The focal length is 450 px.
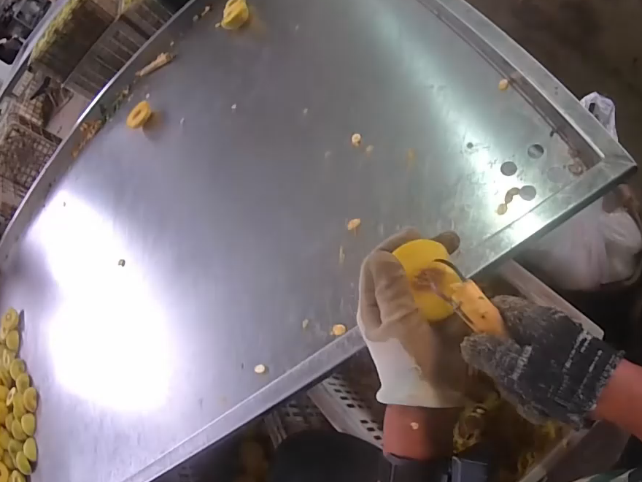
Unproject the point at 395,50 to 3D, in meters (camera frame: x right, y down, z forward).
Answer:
(0.100, -0.287, 0.623)

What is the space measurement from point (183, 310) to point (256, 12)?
0.645 metres

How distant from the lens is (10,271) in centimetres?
123.1

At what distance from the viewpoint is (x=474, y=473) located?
0.279 m

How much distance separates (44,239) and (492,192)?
1.174m

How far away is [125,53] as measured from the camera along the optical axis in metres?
1.997

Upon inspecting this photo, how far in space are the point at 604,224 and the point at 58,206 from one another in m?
1.292

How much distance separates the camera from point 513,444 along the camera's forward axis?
0.526 meters

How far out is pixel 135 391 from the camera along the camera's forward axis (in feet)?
2.307

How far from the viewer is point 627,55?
77.7 centimetres

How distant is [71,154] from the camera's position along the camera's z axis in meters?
1.165

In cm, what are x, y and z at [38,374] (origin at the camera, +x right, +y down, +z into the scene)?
(-72.9, 30.1, 92.5)

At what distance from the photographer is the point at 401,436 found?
0.312 meters

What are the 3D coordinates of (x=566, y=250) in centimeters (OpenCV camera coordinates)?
(32.9, 0.8, 54.1)

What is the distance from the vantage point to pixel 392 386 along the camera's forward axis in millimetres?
313
